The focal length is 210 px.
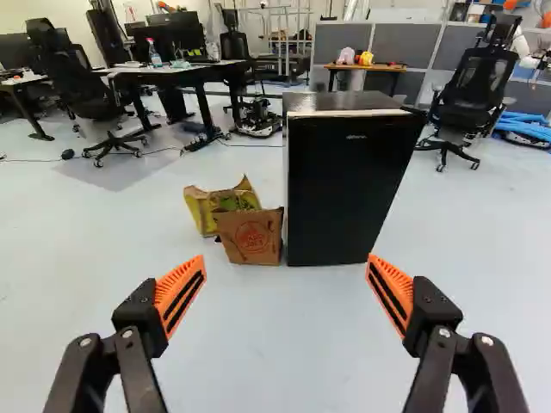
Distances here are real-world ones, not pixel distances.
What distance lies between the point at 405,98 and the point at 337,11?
4252mm

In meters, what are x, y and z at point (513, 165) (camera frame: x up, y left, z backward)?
(0.505, -2.361, -2.045)

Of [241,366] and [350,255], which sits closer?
[241,366]

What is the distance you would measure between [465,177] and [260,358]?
2227 mm

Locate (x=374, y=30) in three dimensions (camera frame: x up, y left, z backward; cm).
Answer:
(239.2, -116.9, -261.7)

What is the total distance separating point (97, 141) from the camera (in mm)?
2412

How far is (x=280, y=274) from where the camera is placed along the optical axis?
3.638 ft

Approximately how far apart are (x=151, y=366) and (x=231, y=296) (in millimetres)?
1002

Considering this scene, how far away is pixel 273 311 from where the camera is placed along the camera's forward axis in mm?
954

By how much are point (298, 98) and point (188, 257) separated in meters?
1.018

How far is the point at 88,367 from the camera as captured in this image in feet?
0.300

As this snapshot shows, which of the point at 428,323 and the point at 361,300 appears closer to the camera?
the point at 428,323

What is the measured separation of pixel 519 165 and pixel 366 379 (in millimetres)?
2721

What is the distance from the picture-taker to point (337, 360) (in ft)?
2.655

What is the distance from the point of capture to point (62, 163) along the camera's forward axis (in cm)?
216.0

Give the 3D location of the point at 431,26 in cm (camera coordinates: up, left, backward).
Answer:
(234.2, -183.4, -246.1)

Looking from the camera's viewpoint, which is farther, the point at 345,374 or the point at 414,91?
the point at 414,91

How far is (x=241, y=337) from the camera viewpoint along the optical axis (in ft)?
2.853

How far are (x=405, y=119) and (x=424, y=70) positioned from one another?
121.89 inches

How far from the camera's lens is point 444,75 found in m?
2.754

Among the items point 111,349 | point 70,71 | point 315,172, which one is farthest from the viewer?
point 70,71

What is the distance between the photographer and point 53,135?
9.382 feet

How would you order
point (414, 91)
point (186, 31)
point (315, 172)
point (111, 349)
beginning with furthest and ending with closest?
1. point (414, 91)
2. point (186, 31)
3. point (315, 172)
4. point (111, 349)
